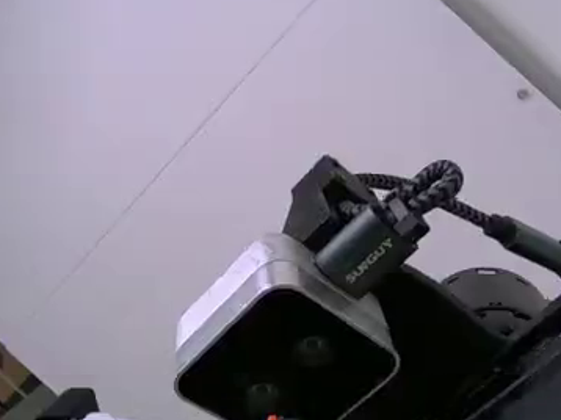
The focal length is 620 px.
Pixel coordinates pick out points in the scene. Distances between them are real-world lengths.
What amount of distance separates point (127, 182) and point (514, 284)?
67.5 cm

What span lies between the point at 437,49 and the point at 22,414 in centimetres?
147.4

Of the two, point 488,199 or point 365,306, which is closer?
point 365,306

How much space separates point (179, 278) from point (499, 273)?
2.078 ft

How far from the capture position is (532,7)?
0.78m

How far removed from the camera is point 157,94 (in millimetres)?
846

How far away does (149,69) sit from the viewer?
84.6 centimetres

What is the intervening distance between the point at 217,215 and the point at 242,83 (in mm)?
184

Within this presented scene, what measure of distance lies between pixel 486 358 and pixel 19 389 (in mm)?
2815

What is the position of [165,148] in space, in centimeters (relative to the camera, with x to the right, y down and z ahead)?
(-15.8, -8.4, 84.7)

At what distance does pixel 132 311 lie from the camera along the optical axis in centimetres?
84.4

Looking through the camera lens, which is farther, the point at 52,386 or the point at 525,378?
the point at 52,386

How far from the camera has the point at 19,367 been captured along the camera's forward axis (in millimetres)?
2628

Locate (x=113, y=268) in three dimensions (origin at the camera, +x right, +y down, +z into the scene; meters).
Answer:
(-0.230, 0.082, 0.844)

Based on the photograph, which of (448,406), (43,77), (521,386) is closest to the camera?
(521,386)

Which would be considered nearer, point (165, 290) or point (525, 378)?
point (525, 378)

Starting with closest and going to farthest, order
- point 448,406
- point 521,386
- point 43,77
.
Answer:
point 521,386 → point 448,406 → point 43,77

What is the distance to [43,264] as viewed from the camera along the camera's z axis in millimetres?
843

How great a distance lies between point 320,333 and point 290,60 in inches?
29.23

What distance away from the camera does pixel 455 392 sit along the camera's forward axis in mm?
169

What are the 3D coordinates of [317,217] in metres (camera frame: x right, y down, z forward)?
(0.009, 0.002, 0.153)

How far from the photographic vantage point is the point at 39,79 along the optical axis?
0.84 m

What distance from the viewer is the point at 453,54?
85.6 centimetres
